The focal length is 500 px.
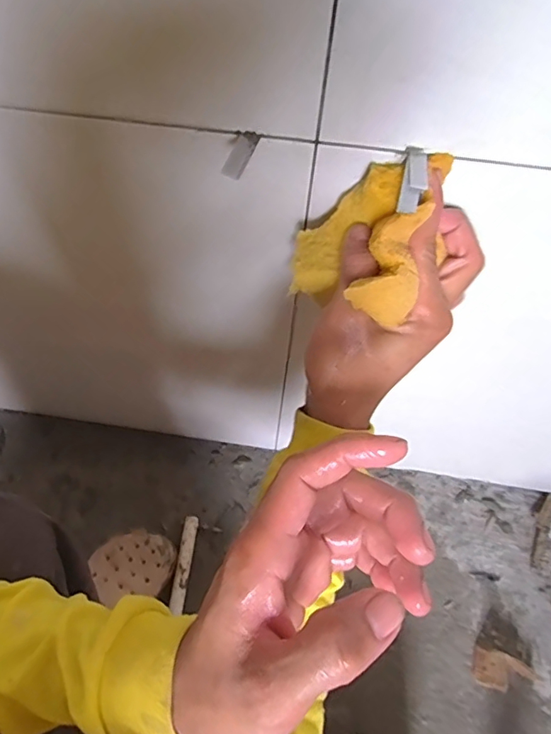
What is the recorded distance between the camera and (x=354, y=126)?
10.78 inches

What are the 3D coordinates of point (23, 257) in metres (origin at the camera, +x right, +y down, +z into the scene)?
(-0.250, -0.109, 0.488)

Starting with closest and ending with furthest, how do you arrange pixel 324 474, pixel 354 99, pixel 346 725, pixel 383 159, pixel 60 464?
pixel 324 474
pixel 354 99
pixel 383 159
pixel 346 725
pixel 60 464

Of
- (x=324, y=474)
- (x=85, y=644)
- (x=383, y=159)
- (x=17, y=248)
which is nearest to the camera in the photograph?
(x=324, y=474)

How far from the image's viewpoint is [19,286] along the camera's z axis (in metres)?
0.555

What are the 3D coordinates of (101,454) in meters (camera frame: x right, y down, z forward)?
(-0.297, 0.149, 0.837)

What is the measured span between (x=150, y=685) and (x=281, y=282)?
0.284 m

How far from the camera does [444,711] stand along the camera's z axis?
0.678 m

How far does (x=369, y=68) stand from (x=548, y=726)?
81.9 cm

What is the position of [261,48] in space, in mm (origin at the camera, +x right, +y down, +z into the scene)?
(-7, -153, 245)

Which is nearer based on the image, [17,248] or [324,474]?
[324,474]

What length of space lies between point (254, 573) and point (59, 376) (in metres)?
0.660

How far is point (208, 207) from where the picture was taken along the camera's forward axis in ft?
1.122

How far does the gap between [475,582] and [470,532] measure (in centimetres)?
7.3

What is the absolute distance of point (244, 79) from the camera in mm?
260

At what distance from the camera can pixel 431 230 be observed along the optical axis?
28.0 cm

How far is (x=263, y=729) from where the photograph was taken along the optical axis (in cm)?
17.5

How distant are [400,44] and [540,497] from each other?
2.496ft

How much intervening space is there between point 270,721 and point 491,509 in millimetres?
727

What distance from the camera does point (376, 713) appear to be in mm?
693

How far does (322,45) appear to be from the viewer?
0.778 ft

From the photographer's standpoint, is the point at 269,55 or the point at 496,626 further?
the point at 496,626

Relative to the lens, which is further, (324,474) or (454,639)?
(454,639)
